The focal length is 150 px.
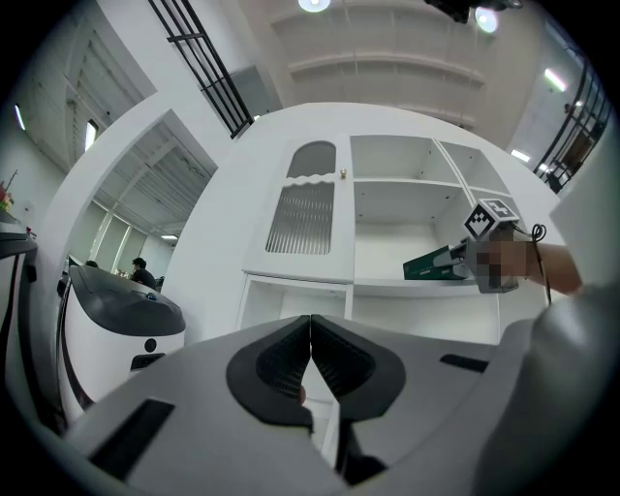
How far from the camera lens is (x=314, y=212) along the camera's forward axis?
1.321 feet

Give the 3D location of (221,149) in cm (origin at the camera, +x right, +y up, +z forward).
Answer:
(-97.6, 108.3, 131.1)

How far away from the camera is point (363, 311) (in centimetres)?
49.5

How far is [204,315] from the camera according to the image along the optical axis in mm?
645

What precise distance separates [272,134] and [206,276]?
1520 mm

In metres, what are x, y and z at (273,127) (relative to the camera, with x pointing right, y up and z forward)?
(-0.417, 1.415, 1.425)

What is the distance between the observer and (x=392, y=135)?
49.9cm

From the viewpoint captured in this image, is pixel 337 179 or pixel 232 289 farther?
pixel 232 289

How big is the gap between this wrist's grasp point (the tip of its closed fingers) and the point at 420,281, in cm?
29.6

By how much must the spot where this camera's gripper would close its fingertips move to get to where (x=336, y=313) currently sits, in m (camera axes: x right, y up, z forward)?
(0.094, -0.193, 0.395)

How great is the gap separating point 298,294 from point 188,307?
715mm

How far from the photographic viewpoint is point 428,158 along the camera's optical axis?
1.688ft

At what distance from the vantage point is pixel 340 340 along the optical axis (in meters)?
0.07

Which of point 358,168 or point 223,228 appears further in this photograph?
point 223,228

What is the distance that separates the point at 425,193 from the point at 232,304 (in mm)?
922

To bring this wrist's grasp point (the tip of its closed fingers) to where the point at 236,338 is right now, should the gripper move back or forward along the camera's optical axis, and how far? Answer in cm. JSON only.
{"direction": "back", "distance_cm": 4.0}

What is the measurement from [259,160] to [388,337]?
55.00 inches

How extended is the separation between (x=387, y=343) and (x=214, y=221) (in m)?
1.14

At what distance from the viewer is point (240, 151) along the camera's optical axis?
4.375 feet

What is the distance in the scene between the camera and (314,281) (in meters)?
0.34

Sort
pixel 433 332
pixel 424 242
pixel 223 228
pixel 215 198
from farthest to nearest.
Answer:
1. pixel 215 198
2. pixel 223 228
3. pixel 424 242
4. pixel 433 332

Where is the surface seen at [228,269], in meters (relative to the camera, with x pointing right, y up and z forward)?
(-0.433, -0.125, 0.722)

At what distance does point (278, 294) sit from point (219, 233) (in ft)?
2.03

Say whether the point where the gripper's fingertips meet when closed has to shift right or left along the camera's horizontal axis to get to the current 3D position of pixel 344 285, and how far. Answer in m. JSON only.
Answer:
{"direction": "right", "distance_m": 0.071}

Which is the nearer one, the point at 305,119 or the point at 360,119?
the point at 360,119

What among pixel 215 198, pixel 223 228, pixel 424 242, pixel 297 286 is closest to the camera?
pixel 297 286

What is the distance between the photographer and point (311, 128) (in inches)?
46.19
